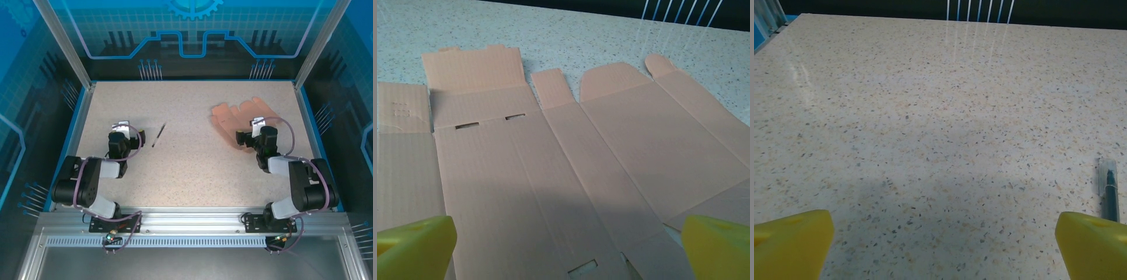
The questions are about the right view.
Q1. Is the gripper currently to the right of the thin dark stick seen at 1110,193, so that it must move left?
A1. no

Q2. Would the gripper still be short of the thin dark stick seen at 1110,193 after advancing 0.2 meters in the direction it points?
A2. no

